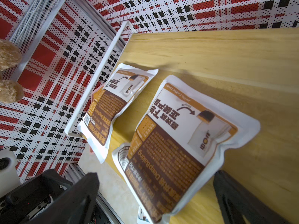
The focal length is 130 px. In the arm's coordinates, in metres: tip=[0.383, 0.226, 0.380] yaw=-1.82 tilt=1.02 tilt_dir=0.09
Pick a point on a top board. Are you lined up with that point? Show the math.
Top board: at (245, 58)
Spot straight below the gripper: (158, 181)
Error right in the image ≈ 0.087 m
Error up in the image ≈ 0.100 m
Image right, in the arm's axes = (cos(yaw), sin(yaw)) = (cos(-1.82), sin(-1.82)) = (-0.247, -0.969)
Image up, in the arm's axes = (-sin(yaw), cos(yaw)) = (0.969, -0.247)
Move = error right × image right + error up × image up = 0.087 × (-0.247, -0.969) + 0.100 × (0.969, -0.247) = (0.075, -0.109) m
Goal = tip + move = (0.383, 0.226) + (0.075, -0.109) = (0.458, 0.117) m
Length of the move = √(0.075² + (-0.109)²) = 0.132 m
Lined up (within 0.02 m)? 0.132 ≥ 0.02, so no
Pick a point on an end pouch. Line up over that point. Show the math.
End pouch: at (109, 104)
Spot straight below the gripper: (158, 181)
Error right in the image ≈ -0.064 m
Error up in the image ≈ 0.079 m
Image right, in the arm's axes = (cos(yaw), sin(yaw)) = (cos(-1.82), sin(-1.82)) = (-0.247, -0.969)
Image up, in the arm's axes = (-sin(yaw), cos(yaw)) = (0.969, -0.247)
Move = error right × image right + error up × image up = -0.064 × (-0.247, -0.969) + 0.079 × (0.969, -0.247) = (0.092, 0.043) m
Goal = tip + move = (0.383, 0.226) + (0.092, 0.043) = (0.475, 0.269) m
Length of the move = √(0.092² + 0.043²) = 0.102 m
Lined up before moving (within 0.02 m)? 0.102 ≥ 0.02, so no
